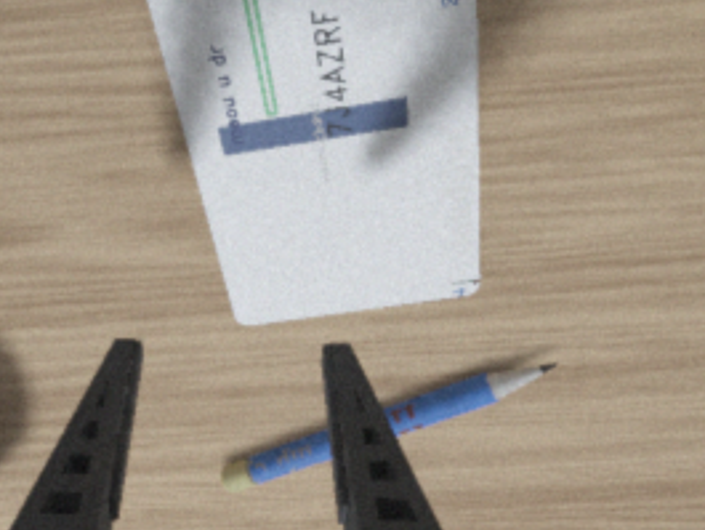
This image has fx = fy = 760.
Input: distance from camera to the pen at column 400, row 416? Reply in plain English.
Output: It's roughly 0.195 meters from the lens.
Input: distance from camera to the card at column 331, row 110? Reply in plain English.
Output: It's roughly 0.139 meters from the lens.
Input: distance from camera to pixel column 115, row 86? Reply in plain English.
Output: It's roughly 0.130 meters from the lens.
